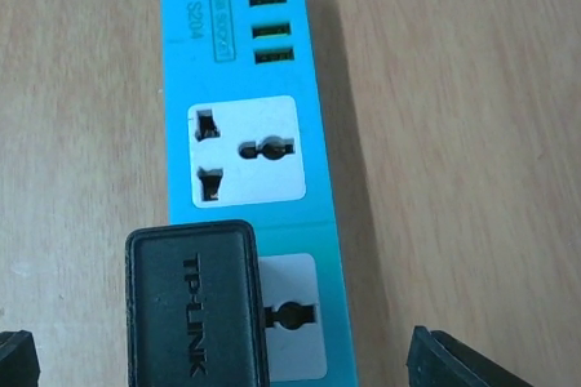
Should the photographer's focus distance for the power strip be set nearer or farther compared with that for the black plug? farther
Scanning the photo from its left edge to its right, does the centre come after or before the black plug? after
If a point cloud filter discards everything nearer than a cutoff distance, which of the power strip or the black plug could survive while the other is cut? the power strip
